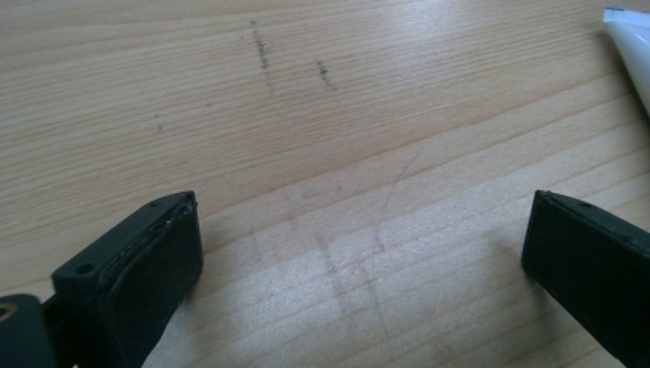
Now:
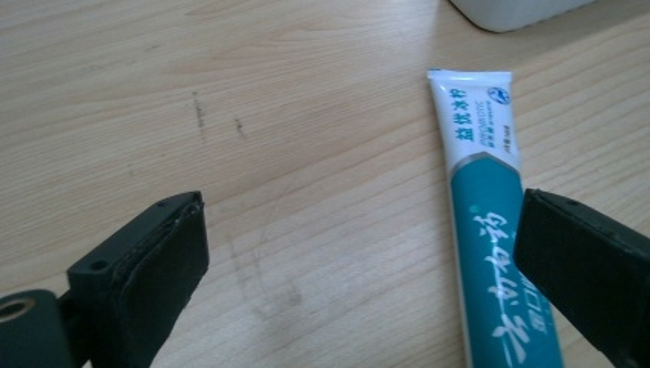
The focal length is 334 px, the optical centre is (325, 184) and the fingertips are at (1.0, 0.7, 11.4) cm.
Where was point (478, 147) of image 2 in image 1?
out of view
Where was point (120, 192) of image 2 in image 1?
[143, 155]
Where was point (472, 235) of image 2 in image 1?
out of view
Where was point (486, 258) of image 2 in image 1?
out of view
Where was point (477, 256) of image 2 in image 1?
out of view
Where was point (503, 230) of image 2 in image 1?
out of view
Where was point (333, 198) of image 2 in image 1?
[482, 188]
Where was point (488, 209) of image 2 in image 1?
out of view
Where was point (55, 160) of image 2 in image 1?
[45, 101]
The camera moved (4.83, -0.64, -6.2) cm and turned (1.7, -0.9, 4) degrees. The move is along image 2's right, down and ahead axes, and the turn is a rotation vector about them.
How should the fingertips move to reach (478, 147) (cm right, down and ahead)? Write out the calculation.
Match in image 1: out of view, so can't triangulate
Depth ≈ 15.5 cm
Right of the camera = (x - centre x) · depth / focal length = (478 - 325) · 15.5 / 334 = 7.1 cm
Down from the camera = (y - centre y) · depth / focal length = (147 - 184) · 15.5 / 334 = -1.7 cm
Offset = (right, down, depth) - fingertips = (7.1, -1.7, 15.5) - (1.0, 0.7, 11.4) = (6.1, -2.4, 4.1) cm
Between the fingers? no
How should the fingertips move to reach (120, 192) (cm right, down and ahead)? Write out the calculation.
Match in image 1: (143, 155)
Lens distortion: small
Without the rotation = (143, 155) rotated by (-1.7, 0.9, -4) degrees = (149, 178)
Shift in x = 149 - 120 = 29 px
Pixels from centre = 149 - 325 = -176 px
Depth = (focal length · move right - pixels from centre · move ahead) / shift = (334 · 4.83 - (-176) · (-6.2)) / 29 = (1613.22 - 1091.2) / 29 = 522.02 / 29 = 18.0 cm
Right of the camera = (x - centre x) · depth / focal length = (120 - 325) · 18.0 / 334 = -11.0 cm
Down from the camera = (y - centre y) · depth / focal length = (192 - 184) · 18.0 / 334 = 0.4 cm
Offset = (right, down, depth) - fingertips = (-11.0, 0.4, 18.0) - (1.0, 0.7, 11.4) = (-12.0, -0.3, 6.6) cm
Between the fingers? no
